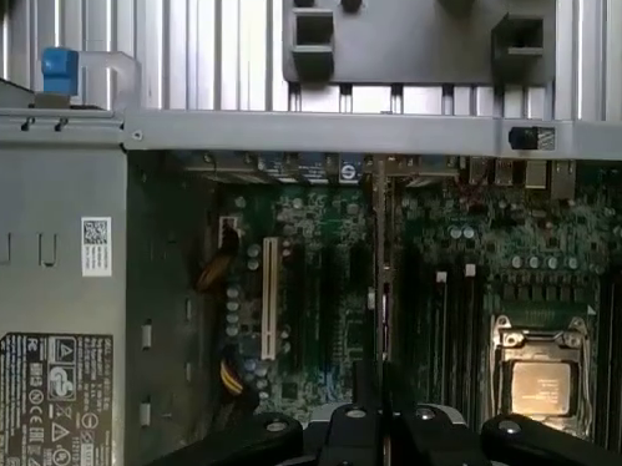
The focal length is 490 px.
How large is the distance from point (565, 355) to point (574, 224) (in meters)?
0.10

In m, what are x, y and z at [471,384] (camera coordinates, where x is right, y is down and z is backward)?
(0.117, 0.111, -0.352)

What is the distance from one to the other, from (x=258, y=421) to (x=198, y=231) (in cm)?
23.2

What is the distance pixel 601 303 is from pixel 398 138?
0.801 ft

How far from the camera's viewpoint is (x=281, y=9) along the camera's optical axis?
1.224ft

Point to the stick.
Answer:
[379, 295]

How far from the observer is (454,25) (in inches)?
14.25

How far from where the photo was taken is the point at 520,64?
0.34 m

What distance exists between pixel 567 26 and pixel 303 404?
1.153 feet

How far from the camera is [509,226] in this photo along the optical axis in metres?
0.35

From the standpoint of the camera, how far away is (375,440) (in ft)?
0.31

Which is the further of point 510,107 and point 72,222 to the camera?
point 510,107

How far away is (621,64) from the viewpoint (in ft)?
1.19

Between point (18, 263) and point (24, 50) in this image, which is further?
point (24, 50)

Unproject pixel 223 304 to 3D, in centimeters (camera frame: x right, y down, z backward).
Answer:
(-6.3, 5.2, -36.0)

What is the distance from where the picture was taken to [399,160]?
0.24 metres

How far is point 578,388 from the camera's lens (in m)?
0.35

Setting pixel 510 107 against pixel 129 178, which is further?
pixel 510 107
